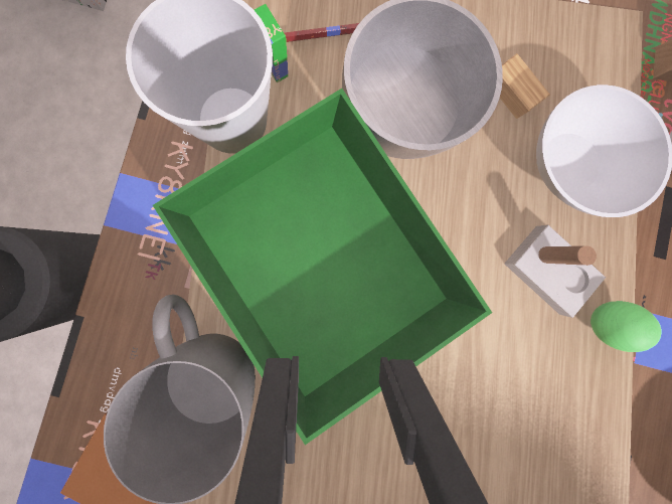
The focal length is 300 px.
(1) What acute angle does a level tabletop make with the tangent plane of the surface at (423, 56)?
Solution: 1°.
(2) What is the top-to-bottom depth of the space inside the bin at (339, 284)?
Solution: 0.06 m.
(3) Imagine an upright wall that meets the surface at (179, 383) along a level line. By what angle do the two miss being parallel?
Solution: 90°.
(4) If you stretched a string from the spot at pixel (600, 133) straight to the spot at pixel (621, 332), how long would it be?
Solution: 0.17 m.
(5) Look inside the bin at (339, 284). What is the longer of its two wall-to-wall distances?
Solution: 0.18 m.
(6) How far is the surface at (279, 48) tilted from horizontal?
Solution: 90°.
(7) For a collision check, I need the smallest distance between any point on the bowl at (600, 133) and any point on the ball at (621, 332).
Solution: 0.07 m.
